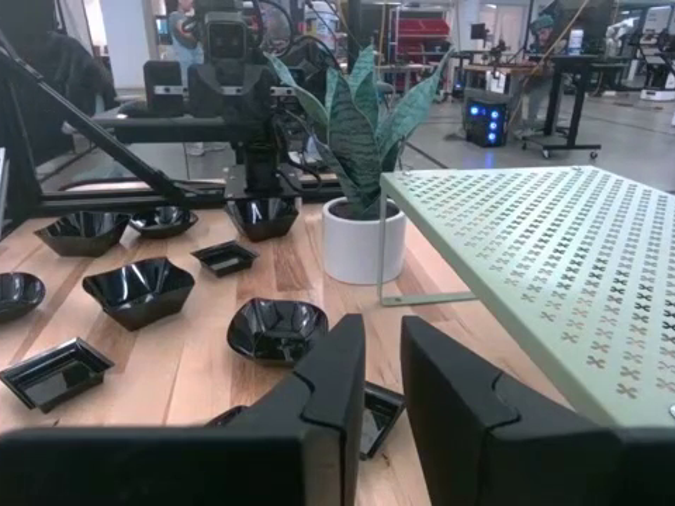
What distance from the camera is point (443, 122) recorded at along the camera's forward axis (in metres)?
5.085

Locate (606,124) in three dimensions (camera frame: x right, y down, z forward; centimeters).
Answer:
(304.5, -145.3, 512.3)

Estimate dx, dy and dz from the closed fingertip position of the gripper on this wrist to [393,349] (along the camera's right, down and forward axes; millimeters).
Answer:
(38, 65, 294)

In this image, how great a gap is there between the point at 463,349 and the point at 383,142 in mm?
385

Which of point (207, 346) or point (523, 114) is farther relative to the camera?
point (523, 114)

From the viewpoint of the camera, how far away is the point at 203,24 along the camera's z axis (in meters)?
0.504

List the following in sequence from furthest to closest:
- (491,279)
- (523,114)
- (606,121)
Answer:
(606,121) → (523,114) → (491,279)

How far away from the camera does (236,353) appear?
39.5 centimetres

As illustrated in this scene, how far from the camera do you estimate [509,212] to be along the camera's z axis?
0.328 meters

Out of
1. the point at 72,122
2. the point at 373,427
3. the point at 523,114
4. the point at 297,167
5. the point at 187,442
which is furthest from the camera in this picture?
the point at 523,114

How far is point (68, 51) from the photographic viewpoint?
2844 mm

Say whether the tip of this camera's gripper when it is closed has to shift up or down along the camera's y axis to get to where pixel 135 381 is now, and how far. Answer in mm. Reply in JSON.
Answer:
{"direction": "down", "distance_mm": 82}

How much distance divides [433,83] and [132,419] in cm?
39.8

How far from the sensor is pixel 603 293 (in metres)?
0.221

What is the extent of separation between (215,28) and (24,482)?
54.9cm

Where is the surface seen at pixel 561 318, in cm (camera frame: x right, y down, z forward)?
(10.1, 2.9, 20.3)

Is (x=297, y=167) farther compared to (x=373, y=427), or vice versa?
(x=297, y=167)

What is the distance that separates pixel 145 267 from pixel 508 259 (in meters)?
0.363

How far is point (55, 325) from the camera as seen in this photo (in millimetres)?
432

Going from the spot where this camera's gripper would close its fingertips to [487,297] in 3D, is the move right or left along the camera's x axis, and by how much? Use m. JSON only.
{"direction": "right", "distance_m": 0.064}

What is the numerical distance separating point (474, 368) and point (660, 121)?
643.7cm

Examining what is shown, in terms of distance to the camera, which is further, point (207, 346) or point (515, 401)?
point (207, 346)

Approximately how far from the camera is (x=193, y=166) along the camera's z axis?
1.177 metres

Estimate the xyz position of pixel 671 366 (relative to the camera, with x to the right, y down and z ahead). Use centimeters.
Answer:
(12.7, 4.3, 17.1)

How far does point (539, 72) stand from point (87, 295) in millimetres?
4552

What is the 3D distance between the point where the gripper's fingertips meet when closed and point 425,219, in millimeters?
215

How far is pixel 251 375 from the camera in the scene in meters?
0.368
